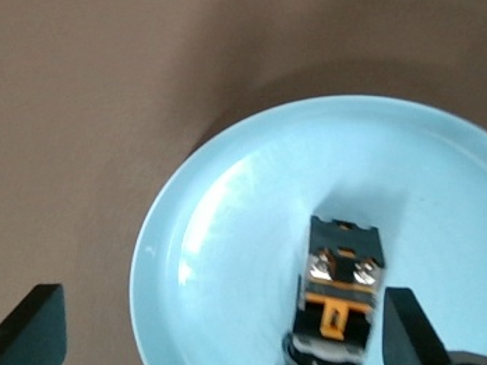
How far in front of the tool tip does the orange switch at (341,307) sit along the tool axis, ignoring sideways offset? Tell me briefly. About 1.4 in along the axis.
whats the distance to the light blue plate at (228,233) from the gripper fingers
Tell me briefly. About 2.7 in straight-line.
Sideways adjustment for the orange switch at (341,307)? Tell me briefly. 1.6 in to the right, more or less.
